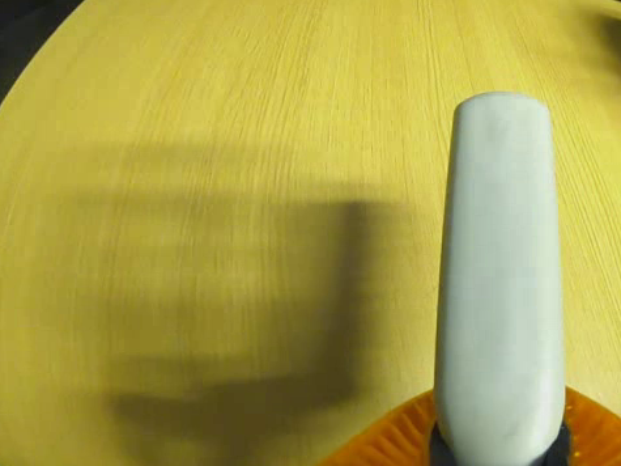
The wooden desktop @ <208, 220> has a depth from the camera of 0.25 metres.
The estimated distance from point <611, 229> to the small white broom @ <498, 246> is 0.22 metres.
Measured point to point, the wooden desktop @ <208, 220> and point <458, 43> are 0.28 metres apart.
